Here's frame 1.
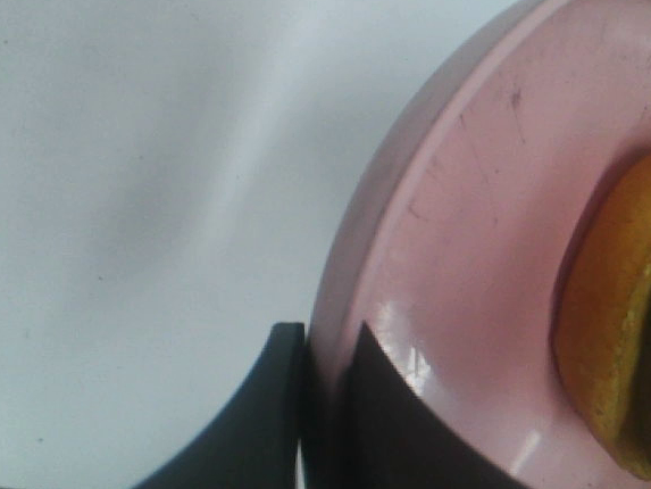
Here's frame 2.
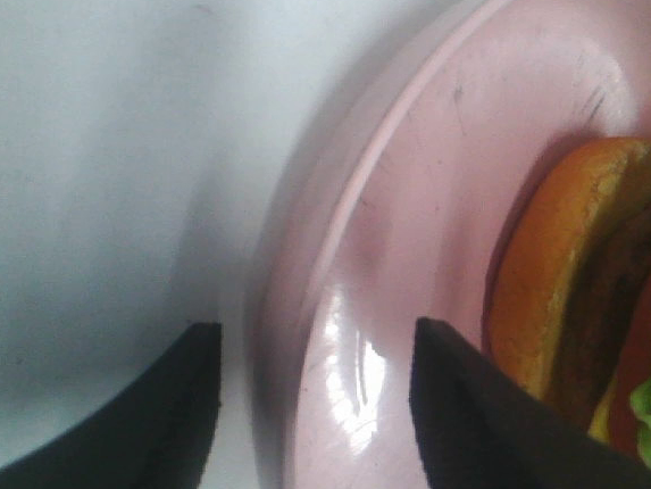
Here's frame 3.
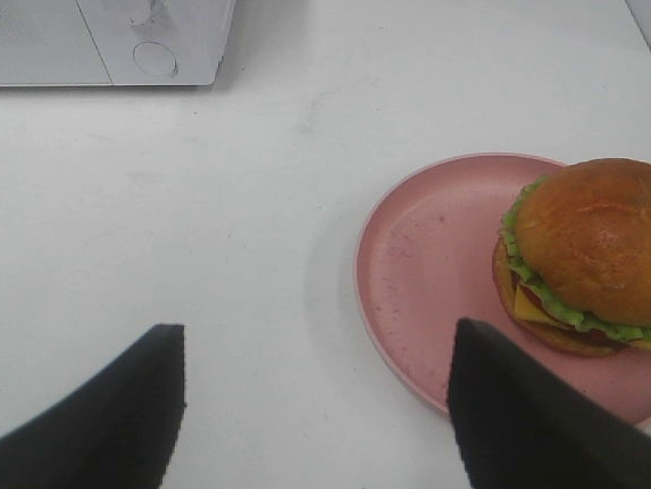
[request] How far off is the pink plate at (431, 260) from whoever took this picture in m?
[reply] 0.404 metres or so.
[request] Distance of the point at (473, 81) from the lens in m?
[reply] Roughly 0.516 metres from the viewpoint.
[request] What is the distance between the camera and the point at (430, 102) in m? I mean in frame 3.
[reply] 0.502 metres.
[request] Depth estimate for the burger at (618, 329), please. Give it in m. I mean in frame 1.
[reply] The camera is 0.144 metres from the burger at (618, 329).
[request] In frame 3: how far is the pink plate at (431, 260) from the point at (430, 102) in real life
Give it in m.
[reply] About 0.170 metres, straight-line.
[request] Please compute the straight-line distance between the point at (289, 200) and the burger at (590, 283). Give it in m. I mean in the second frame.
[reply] I get 0.087 metres.
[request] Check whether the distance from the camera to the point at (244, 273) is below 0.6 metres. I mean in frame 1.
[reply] yes
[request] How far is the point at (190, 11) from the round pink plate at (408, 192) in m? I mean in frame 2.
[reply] 0.072 metres or so.
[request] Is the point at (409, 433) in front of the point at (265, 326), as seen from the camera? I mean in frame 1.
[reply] yes
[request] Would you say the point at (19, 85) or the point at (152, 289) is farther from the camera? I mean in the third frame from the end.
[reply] I'd go with the point at (152, 289).
